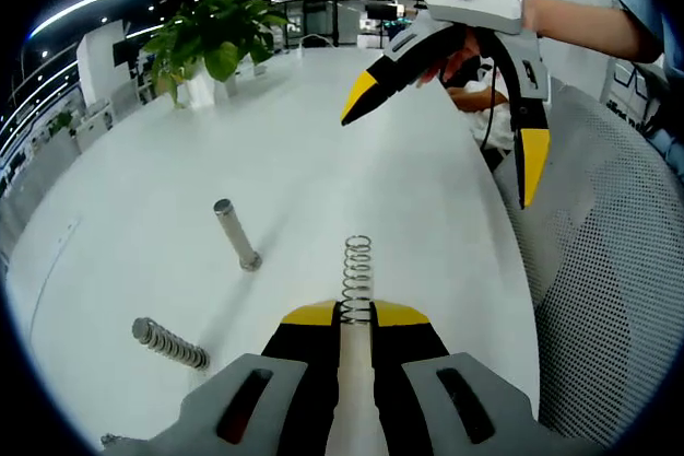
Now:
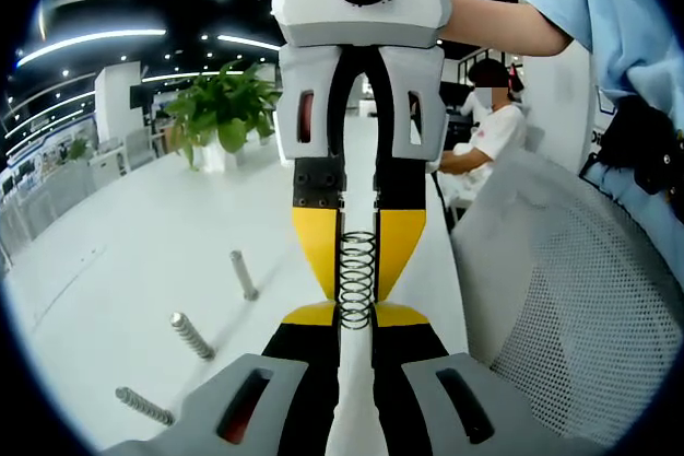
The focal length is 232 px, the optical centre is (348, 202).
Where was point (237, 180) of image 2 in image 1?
[230, 113]
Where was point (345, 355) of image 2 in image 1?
hidden
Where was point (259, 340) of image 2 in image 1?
[270, 333]
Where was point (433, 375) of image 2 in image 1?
on the gripper
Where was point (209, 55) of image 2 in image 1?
[196, 0]
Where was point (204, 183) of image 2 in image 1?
[192, 121]
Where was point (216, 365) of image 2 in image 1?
[216, 375]
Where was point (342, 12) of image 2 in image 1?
moved
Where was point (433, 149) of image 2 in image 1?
moved
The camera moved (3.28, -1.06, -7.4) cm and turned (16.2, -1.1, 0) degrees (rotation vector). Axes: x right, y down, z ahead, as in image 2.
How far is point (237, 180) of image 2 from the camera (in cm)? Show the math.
In image 1: (230, 113)
Lens distortion: too large to triangulate
Depth ~ 51.8 cm
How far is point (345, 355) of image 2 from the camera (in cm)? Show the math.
In image 1: hidden, so can't triangulate
Depth ~ 16.1 cm
